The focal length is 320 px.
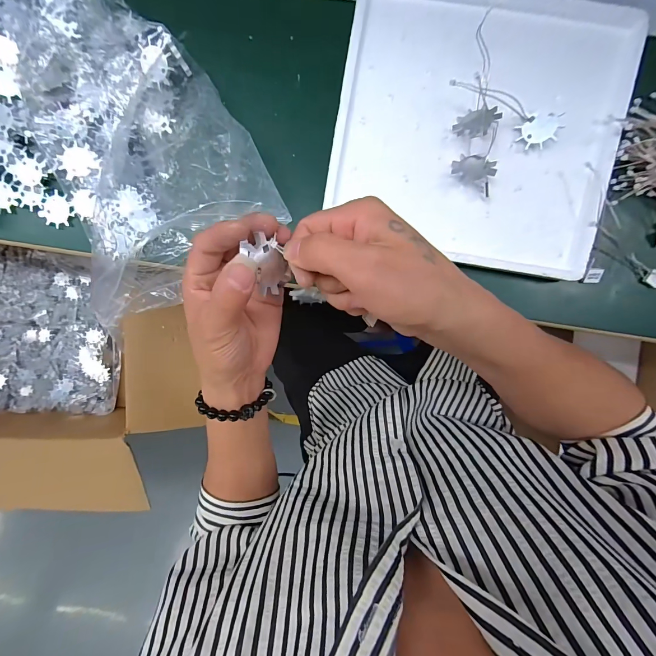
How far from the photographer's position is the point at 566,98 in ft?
1.082

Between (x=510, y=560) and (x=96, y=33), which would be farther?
(x=96, y=33)

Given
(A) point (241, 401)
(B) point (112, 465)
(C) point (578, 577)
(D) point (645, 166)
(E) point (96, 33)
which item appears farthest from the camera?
(B) point (112, 465)

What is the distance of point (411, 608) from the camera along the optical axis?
0.204 metres

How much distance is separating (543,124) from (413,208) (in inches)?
5.42

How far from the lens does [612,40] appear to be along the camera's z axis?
32.1 centimetres

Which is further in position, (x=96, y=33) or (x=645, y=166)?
(x=645, y=166)

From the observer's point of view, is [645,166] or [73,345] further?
[73,345]

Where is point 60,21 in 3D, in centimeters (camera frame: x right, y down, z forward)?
(-25.3, -28.9, 29.4)

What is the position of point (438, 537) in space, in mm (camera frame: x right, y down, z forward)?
(77, 149, 235)

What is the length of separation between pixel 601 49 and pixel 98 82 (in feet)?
1.620

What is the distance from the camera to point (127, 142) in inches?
13.21

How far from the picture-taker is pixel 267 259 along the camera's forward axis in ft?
0.672

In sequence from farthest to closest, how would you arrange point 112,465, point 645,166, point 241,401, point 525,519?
1. point 112,465
2. point 645,166
3. point 241,401
4. point 525,519

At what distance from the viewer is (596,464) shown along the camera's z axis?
0.839ft

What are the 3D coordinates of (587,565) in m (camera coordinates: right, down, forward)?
(0.145, 0.134, 0.190)

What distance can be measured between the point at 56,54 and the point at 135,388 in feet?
1.649

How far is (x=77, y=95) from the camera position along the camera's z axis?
320 millimetres

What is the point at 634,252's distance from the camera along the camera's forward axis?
35.8 cm

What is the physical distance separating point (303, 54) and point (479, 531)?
1.516 ft

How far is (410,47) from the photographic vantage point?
12.87 inches

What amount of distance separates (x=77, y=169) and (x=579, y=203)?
52.3cm

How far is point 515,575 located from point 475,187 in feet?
1.060
